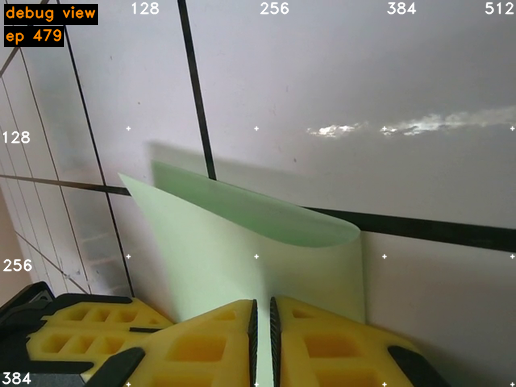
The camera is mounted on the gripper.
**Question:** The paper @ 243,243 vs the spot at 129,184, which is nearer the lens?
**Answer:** The paper @ 243,243.

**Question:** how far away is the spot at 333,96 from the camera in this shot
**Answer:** 0.064m.

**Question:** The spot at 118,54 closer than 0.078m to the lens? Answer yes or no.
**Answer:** No.

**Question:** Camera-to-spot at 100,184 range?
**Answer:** 0.178m.

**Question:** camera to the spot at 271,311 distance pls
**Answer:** 0.084m.

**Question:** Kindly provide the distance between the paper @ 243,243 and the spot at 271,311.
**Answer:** 0.022m.

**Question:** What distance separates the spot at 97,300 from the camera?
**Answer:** 0.167m.

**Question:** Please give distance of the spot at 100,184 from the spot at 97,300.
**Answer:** 0.063m.

